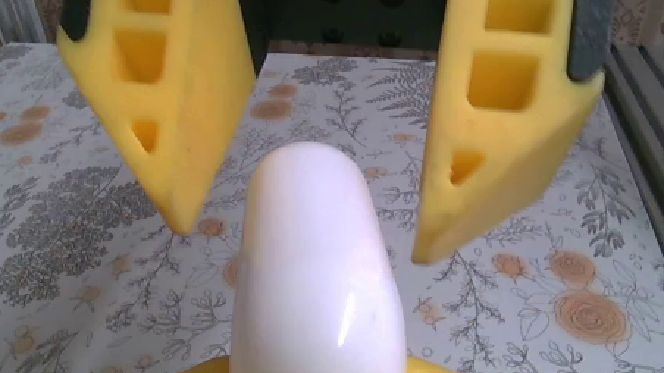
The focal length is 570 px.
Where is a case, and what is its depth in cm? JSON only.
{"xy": [319, 312], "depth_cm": 6.2}
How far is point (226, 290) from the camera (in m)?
0.359
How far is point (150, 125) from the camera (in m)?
0.100
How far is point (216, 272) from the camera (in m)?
0.372
